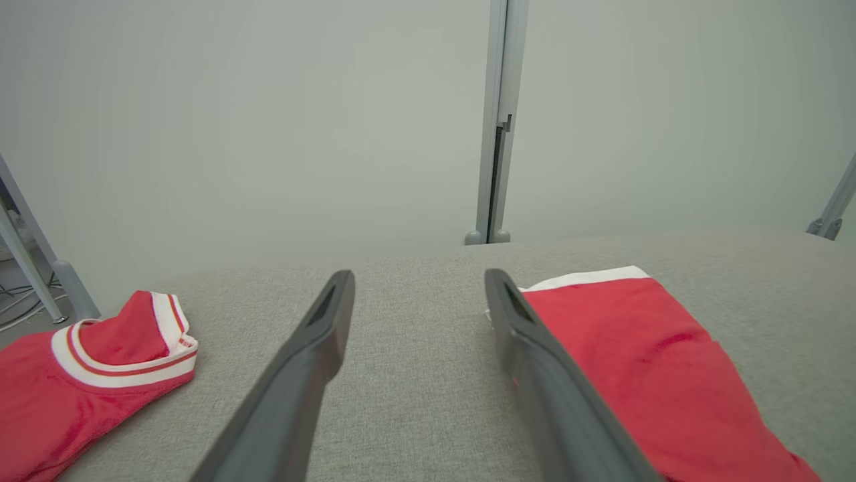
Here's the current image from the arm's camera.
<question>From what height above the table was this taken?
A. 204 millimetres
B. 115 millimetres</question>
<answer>A</answer>
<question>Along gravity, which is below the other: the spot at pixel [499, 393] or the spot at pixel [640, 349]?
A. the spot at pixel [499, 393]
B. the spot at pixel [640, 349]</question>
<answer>A</answer>
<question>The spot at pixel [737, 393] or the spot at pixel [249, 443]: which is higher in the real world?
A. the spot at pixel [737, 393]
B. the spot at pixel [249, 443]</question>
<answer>B</answer>
